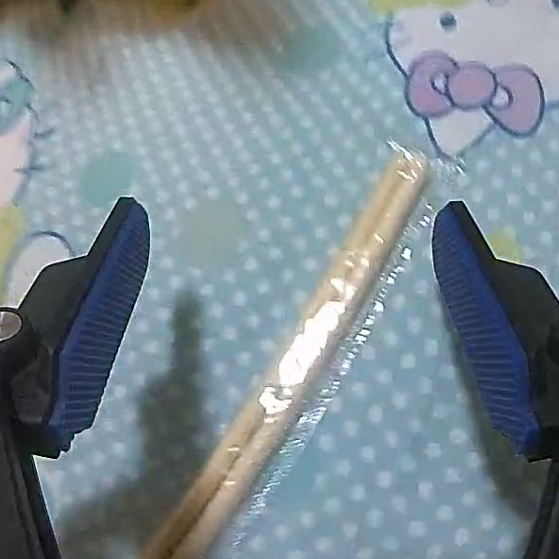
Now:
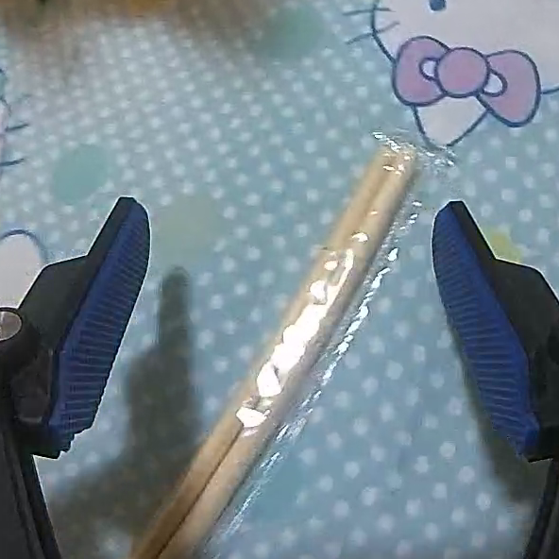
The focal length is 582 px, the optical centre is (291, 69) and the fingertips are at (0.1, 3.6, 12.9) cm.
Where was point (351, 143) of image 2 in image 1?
[366, 152]
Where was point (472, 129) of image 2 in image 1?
[480, 140]
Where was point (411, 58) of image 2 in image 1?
[423, 73]
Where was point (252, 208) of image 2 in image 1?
[273, 211]
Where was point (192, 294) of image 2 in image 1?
[215, 291]
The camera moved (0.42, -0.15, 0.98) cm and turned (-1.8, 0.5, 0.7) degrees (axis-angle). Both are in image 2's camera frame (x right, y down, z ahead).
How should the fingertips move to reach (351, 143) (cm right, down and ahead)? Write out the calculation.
Same point in image 1: (366, 152)
Lens distortion: too large to triangulate
Estimated depth: about 14.7 cm
Right of the camera = (x - centre x) * depth / focal length = (351 - 291) * 14.7 / 582 = 1.5 cm
Down from the camera = (y - centre y) * depth / focal length = (143 - 69) * 14.7 / 582 = 1.9 cm
From the fingertips = (right, down, depth) - fingertips = (1.5, 1.9, 14.7) - (0.1, 3.6, 12.9) = (1.4, -1.7, 1.8) cm
Between the fingers? no
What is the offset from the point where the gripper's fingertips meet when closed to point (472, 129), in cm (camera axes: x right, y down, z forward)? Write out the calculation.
Same point in image 1: (480, 140)
Lens distortion: small
Corrected for the turn = (480, 140) rotated by (1.8, -0.5, -0.7) degrees = (475, 119)
Shift in y = 119 - 129 = -10 px
Pixels from centre = 119 - 69 = 50 px
Depth = (focal length * move down - pixels from centre * move ahead) / shift = (582 * (-0.15) - 50 * 0.98) / (-10) = (-87.3 - 49) / (-10) = -136.3 / (-10) = 13.6 cm
Right of the camera: about 4.4 cm
Down from the camera: about 1.5 cm
From the fingertips = (right, down, depth) - fingertips = (4.4, 1.5, 13.6) - (0.1, 3.6, 12.9) = (4.3, -2.1, 0.7) cm
Between the fingers? no
